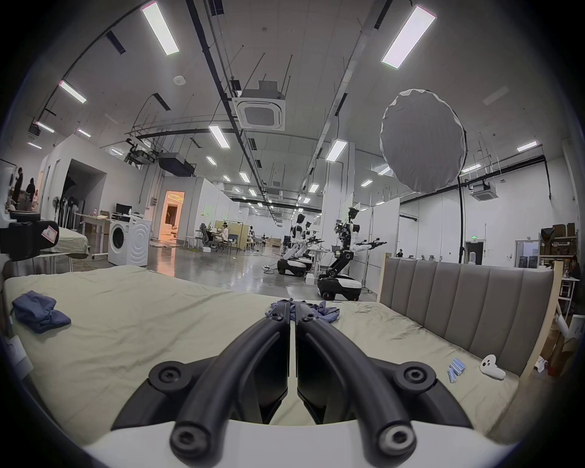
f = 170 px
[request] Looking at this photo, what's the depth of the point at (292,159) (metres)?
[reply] 7.6
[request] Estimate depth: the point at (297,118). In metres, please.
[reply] 5.3
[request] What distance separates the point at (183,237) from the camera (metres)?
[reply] 6.3
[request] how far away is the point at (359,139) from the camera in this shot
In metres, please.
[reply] 5.9
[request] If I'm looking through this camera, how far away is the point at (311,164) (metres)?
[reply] 7.0
